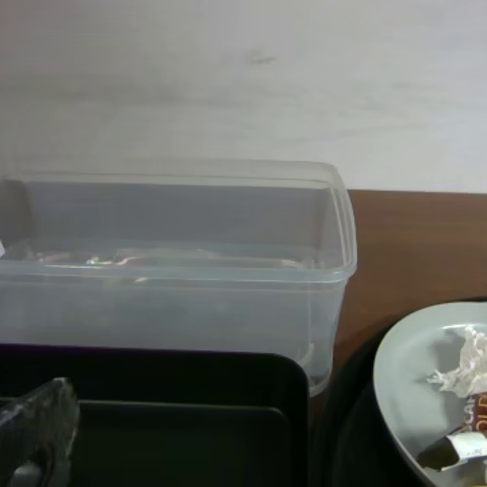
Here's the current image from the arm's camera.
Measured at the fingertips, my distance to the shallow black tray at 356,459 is 0.20 metres.
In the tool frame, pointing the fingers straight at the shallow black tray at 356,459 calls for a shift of 0.04 metres right and 0.16 metres down.
